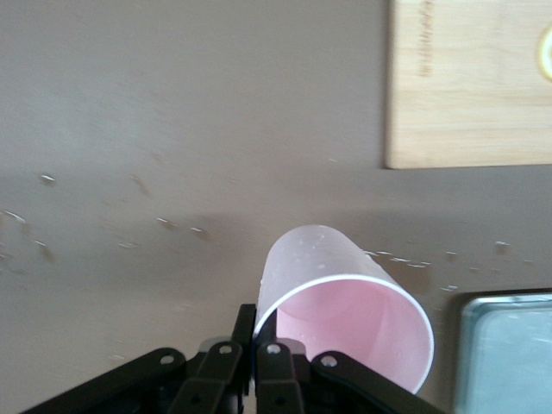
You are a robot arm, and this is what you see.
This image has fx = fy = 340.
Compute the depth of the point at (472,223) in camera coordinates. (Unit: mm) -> 352 mm
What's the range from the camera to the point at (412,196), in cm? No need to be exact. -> 34 cm
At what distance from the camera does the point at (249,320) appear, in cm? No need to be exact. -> 14 cm
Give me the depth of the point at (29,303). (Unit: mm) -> 335 mm
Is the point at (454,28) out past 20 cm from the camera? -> yes
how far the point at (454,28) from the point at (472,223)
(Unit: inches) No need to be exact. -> 8 in
